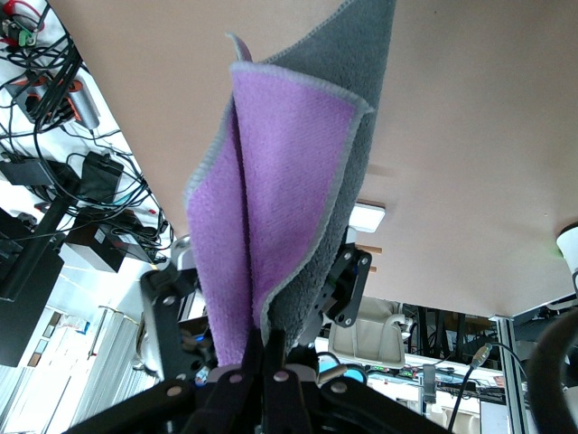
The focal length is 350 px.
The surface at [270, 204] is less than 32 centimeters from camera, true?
yep
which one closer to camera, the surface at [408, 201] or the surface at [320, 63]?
the surface at [320, 63]
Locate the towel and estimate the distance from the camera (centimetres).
[271, 199], 15.6 centimeters
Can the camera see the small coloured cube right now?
nope
